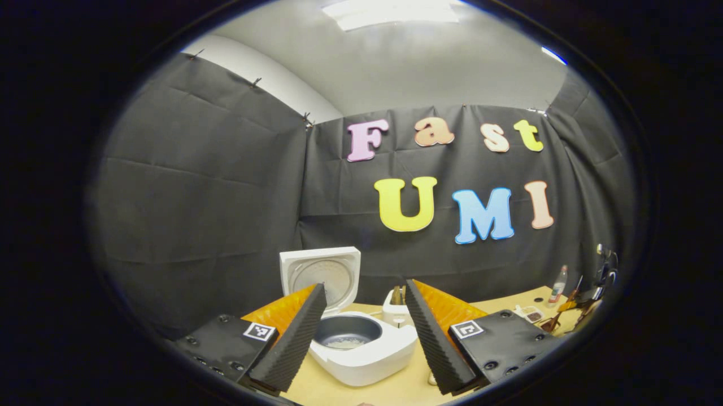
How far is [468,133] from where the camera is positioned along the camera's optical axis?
2.980 ft

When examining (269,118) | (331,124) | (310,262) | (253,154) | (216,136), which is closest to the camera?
(310,262)

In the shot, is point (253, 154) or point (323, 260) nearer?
point (323, 260)

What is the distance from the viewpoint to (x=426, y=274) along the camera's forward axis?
2.753 ft

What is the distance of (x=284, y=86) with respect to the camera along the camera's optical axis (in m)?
1.751

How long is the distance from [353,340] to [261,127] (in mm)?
1335

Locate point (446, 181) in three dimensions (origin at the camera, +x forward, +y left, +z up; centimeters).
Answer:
(91.0, -46.0, 14.5)

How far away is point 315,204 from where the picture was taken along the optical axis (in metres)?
1.176

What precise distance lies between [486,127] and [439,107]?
36.8 cm

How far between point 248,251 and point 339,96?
299.7 centimetres

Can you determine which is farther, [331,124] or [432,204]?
[331,124]

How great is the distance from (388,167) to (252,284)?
1088 mm

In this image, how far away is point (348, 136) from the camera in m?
1.227

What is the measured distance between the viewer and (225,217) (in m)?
0.673

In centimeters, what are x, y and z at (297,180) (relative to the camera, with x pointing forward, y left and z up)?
(125.5, 47.6, 20.7)

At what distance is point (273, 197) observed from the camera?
1008 mm

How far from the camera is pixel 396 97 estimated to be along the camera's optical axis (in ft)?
8.031
